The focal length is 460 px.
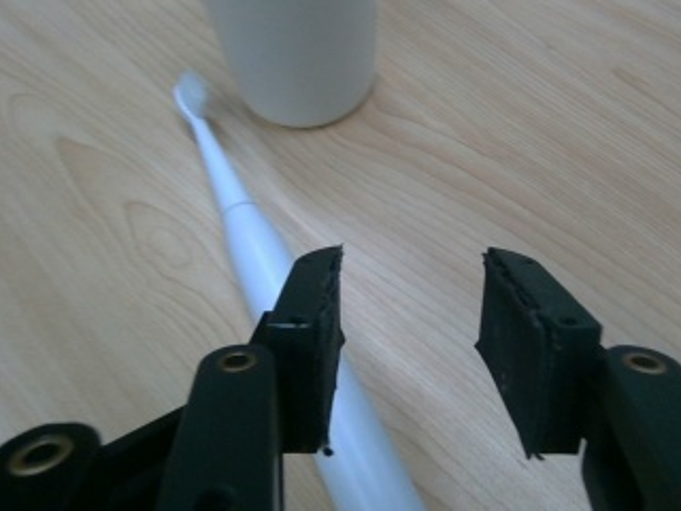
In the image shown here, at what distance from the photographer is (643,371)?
6.2 cm

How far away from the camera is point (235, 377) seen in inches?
2.61

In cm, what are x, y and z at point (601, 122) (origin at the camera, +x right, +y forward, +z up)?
(13.0, 22.0, 6.6)

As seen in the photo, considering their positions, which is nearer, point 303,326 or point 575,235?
point 303,326

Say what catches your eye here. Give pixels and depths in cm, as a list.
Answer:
- cup (296,58): 19.0 cm
- toothbrush (243,228): 19.3 cm

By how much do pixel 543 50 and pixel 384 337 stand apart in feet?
0.599

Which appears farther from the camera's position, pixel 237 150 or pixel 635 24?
pixel 635 24

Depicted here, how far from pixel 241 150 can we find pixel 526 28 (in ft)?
0.563

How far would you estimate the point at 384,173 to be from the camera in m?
0.215

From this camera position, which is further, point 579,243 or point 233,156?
point 233,156

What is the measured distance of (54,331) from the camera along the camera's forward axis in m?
0.193

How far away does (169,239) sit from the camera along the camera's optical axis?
208 mm

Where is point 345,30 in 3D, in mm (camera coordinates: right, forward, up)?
(3, 187, 91)

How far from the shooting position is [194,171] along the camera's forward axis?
22.3 cm

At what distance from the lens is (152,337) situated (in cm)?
18.9

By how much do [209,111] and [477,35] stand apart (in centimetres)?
15.1

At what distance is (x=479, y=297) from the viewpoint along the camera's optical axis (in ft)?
0.611

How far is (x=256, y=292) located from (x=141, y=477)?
0.120 metres
